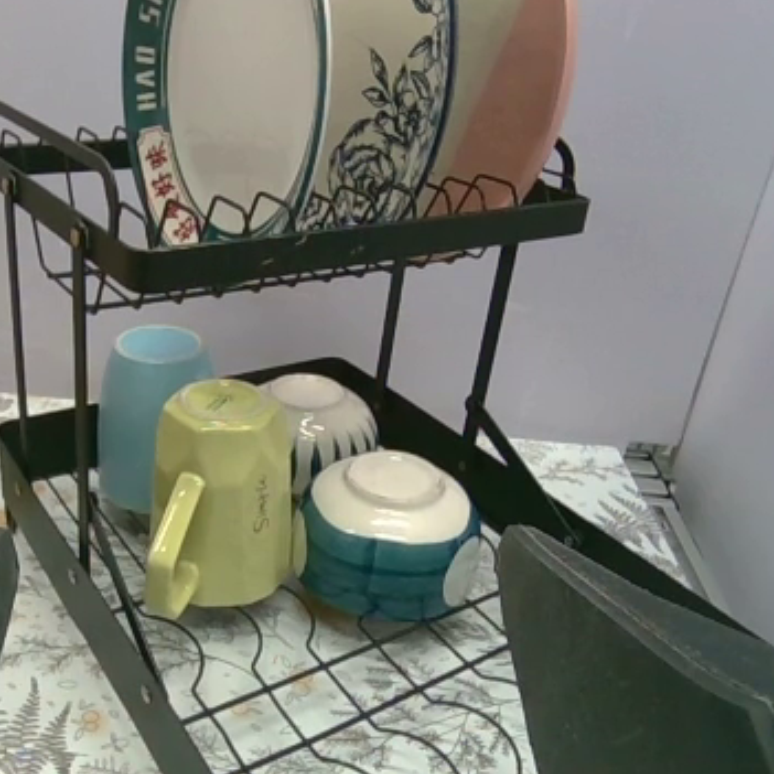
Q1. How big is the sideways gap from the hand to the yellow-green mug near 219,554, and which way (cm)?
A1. left 2.2 cm

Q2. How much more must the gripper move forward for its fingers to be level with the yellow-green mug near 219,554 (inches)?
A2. roughly 6.8 in

